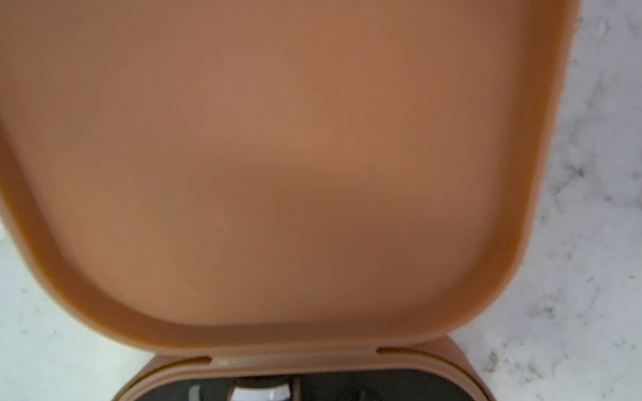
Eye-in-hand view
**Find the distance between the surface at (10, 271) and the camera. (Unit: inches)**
4.4

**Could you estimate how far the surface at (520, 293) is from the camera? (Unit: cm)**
10.2

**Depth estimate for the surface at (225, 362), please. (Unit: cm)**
9.1

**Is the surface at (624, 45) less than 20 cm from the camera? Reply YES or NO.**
YES

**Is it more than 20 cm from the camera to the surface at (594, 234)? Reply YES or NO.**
NO

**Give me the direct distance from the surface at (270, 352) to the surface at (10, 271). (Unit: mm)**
83

